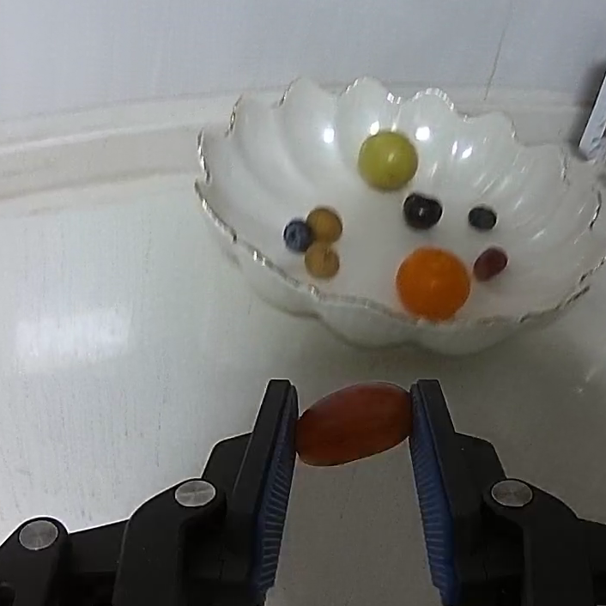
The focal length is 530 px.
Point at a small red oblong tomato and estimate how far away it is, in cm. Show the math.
Location: (365, 419)
Edge pixels: (341, 388), (364, 458)
Span in pixels = sqrt((364 - 341)^2 + (458 - 388)^2) = 74 px
Real span ≈ 1.7 cm
Depth = focal length * real span / span in pixels = 530 * 1.7 / 74 = 12.2 cm
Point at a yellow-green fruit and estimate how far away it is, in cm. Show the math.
Location: (389, 159)
Edge pixels: (387, 130), (387, 190)
Span in pixels = 190 - 130 = 60 px
Real span ≈ 4.7 cm
Depth = focal length * real span / span in pixels = 530 * 4.7 / 60 = 41.5 cm
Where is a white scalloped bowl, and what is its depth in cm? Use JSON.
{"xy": [283, 159], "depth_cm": 41.7}
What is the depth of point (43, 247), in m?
0.341
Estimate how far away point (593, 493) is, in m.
0.253
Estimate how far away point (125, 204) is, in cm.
39.1
